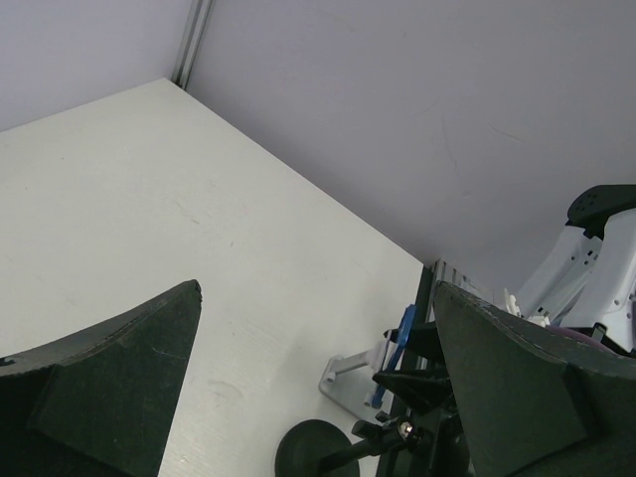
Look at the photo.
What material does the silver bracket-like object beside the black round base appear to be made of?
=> It appears to be made of metal.
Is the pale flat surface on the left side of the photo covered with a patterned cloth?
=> No, it is bare.
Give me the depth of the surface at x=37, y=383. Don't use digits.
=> six centimetres
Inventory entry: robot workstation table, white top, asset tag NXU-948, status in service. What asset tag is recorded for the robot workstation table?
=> NXU-948
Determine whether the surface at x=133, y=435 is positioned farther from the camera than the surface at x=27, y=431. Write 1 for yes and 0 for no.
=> 1
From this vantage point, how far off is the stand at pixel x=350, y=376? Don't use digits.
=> fifty-nine centimetres
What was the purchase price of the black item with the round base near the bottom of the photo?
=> The photo does not show what that item cost, so its price cannot be determined.
